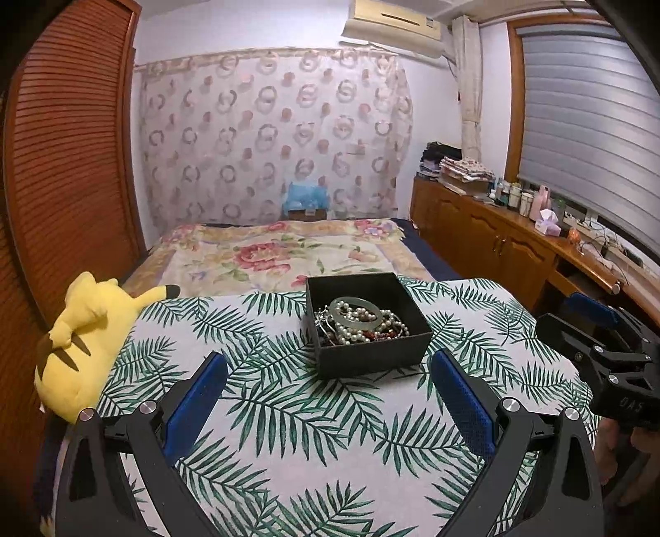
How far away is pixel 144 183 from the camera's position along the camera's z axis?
64.47 inches

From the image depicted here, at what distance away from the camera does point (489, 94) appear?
4.414 feet

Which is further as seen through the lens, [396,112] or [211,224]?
[396,112]

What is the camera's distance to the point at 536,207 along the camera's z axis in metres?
1.125

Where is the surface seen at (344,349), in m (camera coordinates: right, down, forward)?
(0.014, 0.066, 0.242)

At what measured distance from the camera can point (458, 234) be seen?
164.4 centimetres

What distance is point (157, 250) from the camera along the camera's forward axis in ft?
3.466

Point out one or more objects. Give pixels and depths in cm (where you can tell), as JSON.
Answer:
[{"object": "yellow plush toy", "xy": [87, 335]}, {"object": "black open box", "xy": [371, 355], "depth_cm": 25.6}, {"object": "leaf-print cloth", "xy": [289, 413], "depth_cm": 23.1}, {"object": "wooden cabinet", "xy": [495, 236], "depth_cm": 128.2}, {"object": "pale green bangle", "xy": [356, 317]}, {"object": "wooden wardrobe", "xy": [62, 165]}]

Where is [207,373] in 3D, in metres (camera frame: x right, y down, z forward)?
(-0.050, 0.038, 0.091)

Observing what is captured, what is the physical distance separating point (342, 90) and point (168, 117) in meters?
1.428

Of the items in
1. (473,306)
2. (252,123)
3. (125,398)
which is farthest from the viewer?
(252,123)

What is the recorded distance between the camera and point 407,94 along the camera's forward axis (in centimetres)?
166.7

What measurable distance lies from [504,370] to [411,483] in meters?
0.204

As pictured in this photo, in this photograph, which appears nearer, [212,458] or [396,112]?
[212,458]

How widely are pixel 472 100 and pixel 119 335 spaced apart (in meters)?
2.547

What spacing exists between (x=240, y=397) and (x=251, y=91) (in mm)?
2083

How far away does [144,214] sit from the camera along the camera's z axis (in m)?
1.772

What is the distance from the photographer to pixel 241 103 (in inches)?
59.95
